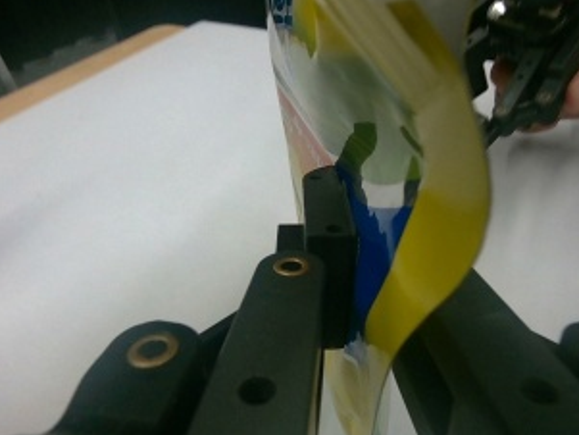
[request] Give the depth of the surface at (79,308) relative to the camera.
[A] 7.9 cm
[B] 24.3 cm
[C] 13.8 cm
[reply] B
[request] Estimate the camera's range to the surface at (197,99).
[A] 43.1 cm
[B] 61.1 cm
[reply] A
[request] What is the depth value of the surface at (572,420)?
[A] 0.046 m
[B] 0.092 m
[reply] A
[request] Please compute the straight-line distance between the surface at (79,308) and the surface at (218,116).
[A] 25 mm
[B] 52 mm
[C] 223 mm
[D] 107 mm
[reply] C
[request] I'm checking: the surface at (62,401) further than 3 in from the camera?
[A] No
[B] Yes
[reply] B
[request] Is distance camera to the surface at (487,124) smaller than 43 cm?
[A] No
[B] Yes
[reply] B
